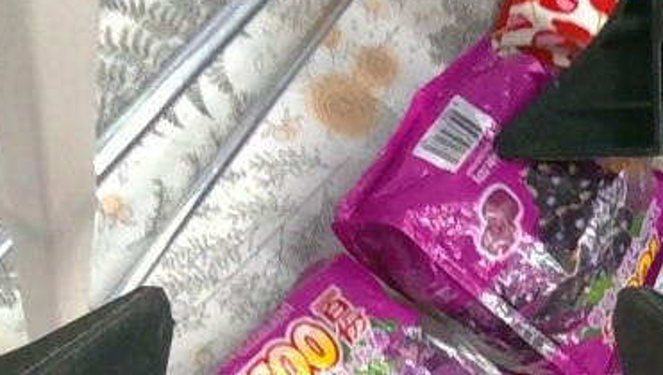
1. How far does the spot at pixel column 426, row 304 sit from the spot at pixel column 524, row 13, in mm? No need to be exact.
252 millimeters
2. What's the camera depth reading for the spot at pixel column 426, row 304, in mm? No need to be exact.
363 millimeters
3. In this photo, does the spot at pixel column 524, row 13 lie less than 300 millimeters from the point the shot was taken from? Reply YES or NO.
NO
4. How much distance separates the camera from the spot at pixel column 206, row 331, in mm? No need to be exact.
390 millimeters
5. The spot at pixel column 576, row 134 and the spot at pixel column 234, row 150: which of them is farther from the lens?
the spot at pixel column 234, row 150
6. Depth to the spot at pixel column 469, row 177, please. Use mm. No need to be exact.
363 millimeters
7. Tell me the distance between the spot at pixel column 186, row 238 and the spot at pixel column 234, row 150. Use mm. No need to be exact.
53 millimeters
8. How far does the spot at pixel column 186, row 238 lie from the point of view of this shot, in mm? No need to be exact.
410 millimeters
